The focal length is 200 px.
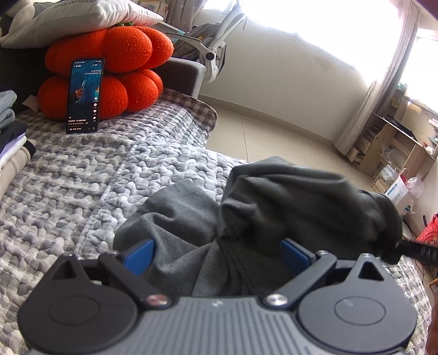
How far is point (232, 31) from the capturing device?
160.1 centimetres

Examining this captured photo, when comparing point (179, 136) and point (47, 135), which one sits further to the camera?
point (179, 136)

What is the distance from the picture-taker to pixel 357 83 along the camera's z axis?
5.645 feet

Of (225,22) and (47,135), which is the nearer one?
(47,135)

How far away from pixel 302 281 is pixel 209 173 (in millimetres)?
253

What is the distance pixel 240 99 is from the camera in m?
2.06

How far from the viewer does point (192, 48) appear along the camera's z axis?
108.1 cm

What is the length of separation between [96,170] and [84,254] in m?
0.16

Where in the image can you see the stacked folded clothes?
(11, 142)

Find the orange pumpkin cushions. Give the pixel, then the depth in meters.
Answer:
[115,71], 0.376 meters

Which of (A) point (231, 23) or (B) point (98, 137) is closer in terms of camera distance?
(B) point (98, 137)

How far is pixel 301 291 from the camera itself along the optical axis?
0.211 feet

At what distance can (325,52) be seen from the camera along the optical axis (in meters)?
1.61

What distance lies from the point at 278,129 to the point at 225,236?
2.13 m

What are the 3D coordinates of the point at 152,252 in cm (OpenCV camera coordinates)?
(-4.5, 4.2, 13.4)

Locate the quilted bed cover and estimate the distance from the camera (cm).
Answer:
(82, 191), 23.6 cm

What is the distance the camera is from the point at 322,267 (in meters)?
0.08

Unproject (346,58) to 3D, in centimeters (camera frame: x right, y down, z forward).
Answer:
(145.6, -151.5, 158.9)

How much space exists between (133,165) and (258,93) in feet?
6.81

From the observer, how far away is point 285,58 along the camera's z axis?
5.655 ft

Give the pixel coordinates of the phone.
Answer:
(85, 95)
